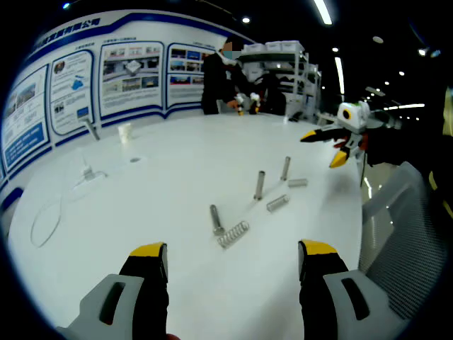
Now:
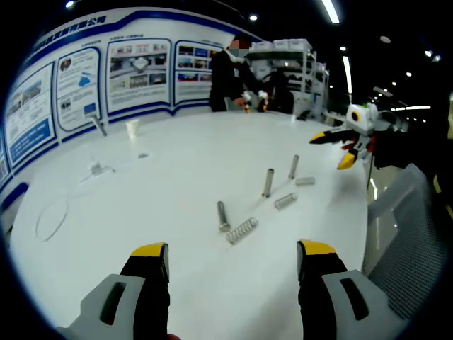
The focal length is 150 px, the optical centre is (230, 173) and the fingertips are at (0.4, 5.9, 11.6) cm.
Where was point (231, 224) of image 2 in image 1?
[225, 227]
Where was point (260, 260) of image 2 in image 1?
[254, 263]
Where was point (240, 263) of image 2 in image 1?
[233, 267]
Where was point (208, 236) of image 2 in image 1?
[203, 239]
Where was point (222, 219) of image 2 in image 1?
[216, 222]
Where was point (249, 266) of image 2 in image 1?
[243, 269]
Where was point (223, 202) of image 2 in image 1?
[216, 206]
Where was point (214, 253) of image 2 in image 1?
[210, 256]
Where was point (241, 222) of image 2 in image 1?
[232, 225]
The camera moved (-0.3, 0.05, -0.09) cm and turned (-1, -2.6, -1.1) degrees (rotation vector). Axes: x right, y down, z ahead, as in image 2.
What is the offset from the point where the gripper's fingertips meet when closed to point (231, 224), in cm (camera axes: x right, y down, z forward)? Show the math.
Match in image 1: (225, 227)
Lens distortion: small
With the camera's turn undone = (225, 227) rotated by (1, 2.6, 1.1) degrees = (231, 224)
Shift in x = 231 - 231 = 0 px, too small to triangulate
Estimated depth ~ 22.5 cm
Right of the camera ~ 0.3 cm
Down from the camera ~ 7.8 cm
From the fingertips = (right, down, depth) - fingertips = (0.3, 7.8, 22.5) - (0.4, 5.9, 11.6) = (-0.1, 1.9, 10.9) cm
Between the fingers? no
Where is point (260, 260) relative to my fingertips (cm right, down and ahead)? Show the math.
Match in image 1: (254, 263)
Lens distortion: too large to triangulate
Estimated depth ~ 17.0 cm
Right of the camera ~ 4.0 cm
Down from the camera ~ 11.3 cm
From the fingertips = (right, down, depth) - fingertips = (4.0, 11.3, 17.0) - (0.4, 5.9, 11.6) = (3.6, 5.4, 5.4) cm
Between the fingers? no
